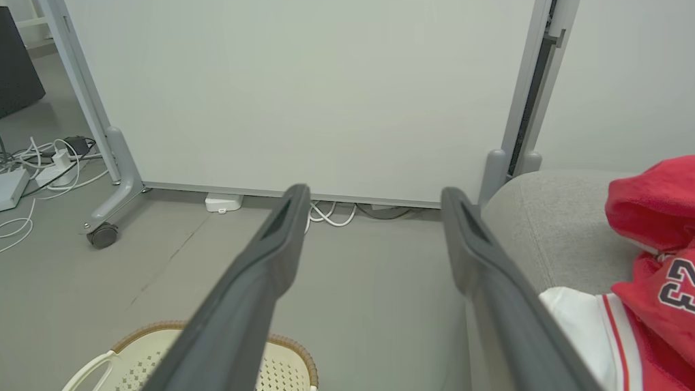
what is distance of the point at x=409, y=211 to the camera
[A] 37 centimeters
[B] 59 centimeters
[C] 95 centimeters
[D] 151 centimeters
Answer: C
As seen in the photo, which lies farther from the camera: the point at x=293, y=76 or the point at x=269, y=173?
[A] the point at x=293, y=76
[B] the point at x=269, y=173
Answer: B
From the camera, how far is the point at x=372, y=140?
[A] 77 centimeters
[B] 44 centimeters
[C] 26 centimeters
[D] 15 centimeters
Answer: A
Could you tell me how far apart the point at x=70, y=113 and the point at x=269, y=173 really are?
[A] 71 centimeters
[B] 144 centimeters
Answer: B
